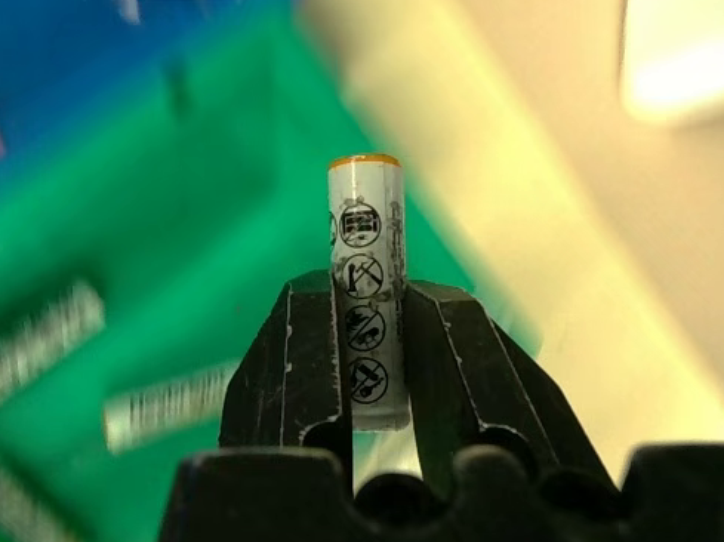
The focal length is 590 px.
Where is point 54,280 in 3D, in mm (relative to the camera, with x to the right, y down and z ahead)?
(-97, 3, 178)

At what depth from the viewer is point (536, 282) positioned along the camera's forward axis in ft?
0.82

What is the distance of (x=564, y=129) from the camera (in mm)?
262

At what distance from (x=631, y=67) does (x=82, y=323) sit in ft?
0.76

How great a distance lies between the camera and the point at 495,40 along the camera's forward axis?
0.25 meters

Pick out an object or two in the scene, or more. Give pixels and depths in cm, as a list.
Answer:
- battery (367, 288): 10.3 cm

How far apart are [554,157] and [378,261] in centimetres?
18.1

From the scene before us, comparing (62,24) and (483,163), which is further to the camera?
(483,163)

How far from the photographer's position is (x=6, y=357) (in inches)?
6.89

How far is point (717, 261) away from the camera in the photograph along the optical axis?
29.5 centimetres

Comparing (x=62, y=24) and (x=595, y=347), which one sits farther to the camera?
(x=595, y=347)

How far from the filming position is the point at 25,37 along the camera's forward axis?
183 mm

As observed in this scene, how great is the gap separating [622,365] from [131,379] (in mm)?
209

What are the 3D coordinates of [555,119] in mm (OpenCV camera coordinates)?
(84, -66, 261)

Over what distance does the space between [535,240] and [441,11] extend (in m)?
0.10

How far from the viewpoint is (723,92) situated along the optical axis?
0.23 meters

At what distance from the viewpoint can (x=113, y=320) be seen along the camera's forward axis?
18.8 cm

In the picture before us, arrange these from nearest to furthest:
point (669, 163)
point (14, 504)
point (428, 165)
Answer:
point (14, 504) → point (428, 165) → point (669, 163)
